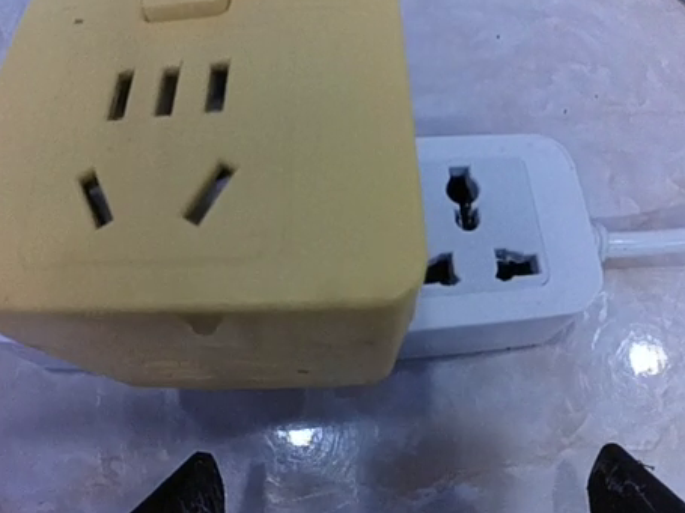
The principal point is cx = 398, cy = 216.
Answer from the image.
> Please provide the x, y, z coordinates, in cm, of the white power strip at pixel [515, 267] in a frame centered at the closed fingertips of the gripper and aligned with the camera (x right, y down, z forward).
2.6, -3.9, 2.9
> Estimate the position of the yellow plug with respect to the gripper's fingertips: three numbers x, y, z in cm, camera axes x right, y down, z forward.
-2.4, -5.1, -4.1
